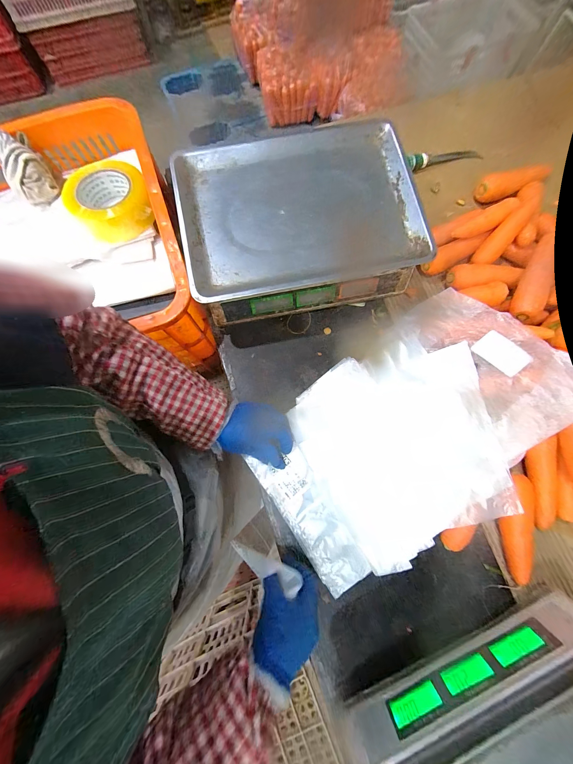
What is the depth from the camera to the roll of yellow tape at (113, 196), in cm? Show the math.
Edge pixels: (62, 201), (150, 201)
Physical size parallel to the image plane ≈ 14.3 cm
Apparent size = 150 - 62 = 88 px
Focal length ≈ 260 px
Depth = focal length · physical size / apparent size = 260 · 14.3 / 88 = 42.2 cm
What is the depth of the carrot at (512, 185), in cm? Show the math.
Edge pixels: (473, 197), (551, 168)
Physical size parallel to the image plane ≈ 14.4 cm
Apparent size = √((551 - 473)² + (197 - 168)²) = 83 px
Depth = focal length · physical size / apparent size = 260 · 14.4 / 83 = 45.1 cm
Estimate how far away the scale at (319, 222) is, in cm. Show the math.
Edge pixels: (182, 244), (420, 198)
Physical size parallel to the image plane ≈ 38.8 cm
Apparent size = √((420 - 182)² + (244 - 198)²) = 242 px
Depth = focal length · physical size / apparent size = 260 · 38.8 / 242 = 41.7 cm
